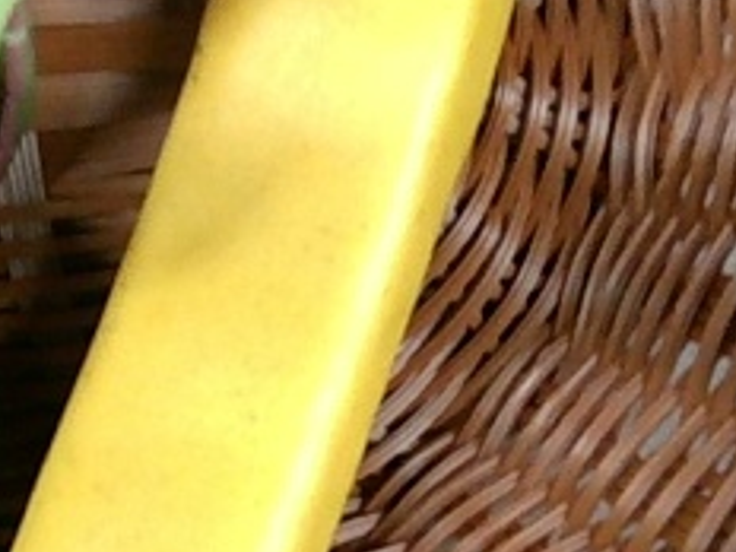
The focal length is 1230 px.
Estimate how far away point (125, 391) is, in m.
0.136
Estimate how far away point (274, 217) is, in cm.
13.5
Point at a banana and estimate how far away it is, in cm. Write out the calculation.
Pixel: (283, 299)
Endpoints: (120, 265), (397, 347)
Size in the image = √((397 - 120)² + (347 - 265)²) = 289 px
Actual size ≈ 3.3 cm
Distance = focal length · actual size / size in the image = 1230 · 3.3 / 289 = 14.0 cm
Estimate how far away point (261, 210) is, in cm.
13.5
